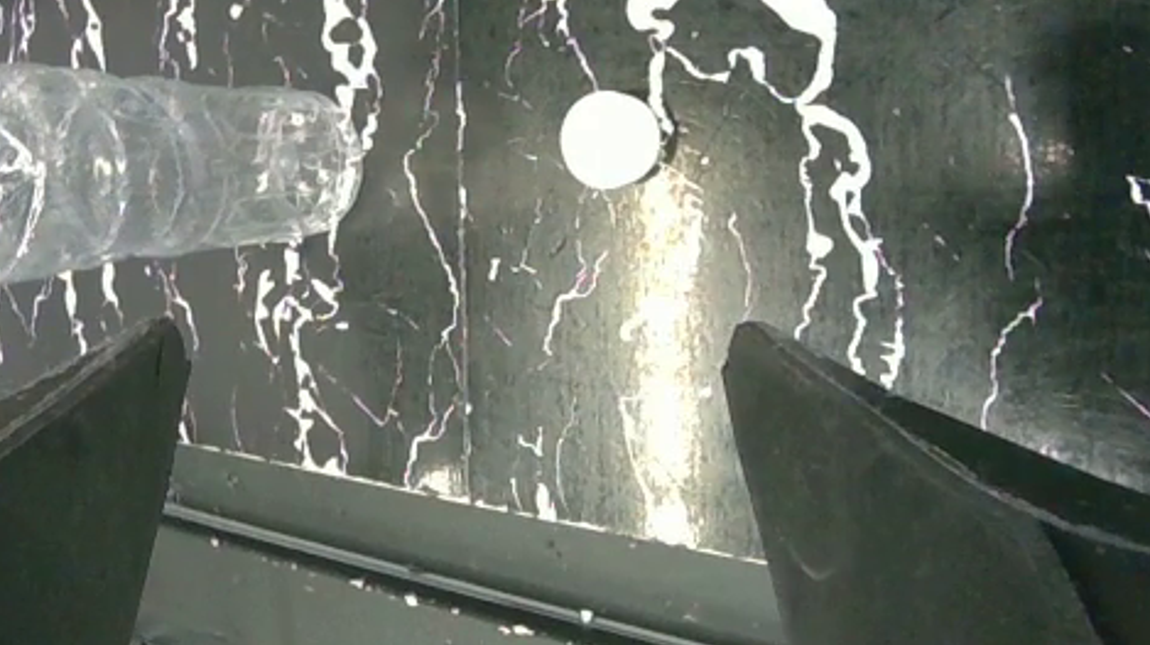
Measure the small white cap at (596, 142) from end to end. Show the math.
Actual size: about 3.4 cm
Edge pixels: (562, 154), (657, 123)
Size in pixels = sqrt((657 - 562)^2 + (154 - 123)^2) = 100 px
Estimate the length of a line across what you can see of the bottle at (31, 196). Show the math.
Actual size: about 6.1 cm
Edge pixels: (14, 65), (42, 276)
Size in pixels = sqrt((42 - 14)^2 + (276 - 65)^2) = 213 px
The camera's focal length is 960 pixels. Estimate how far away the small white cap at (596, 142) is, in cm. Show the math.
Depth = focal length * actual size / size in pixels = 960 * 3.4 / 100 = 32.6 cm
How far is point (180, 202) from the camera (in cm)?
30.5
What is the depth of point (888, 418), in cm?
10.2
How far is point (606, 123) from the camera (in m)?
0.319
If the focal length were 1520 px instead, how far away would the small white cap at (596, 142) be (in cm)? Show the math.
Depth = focal length * actual size / size in pixels = 1520 * 3.4 / 100 = 51.7 cm
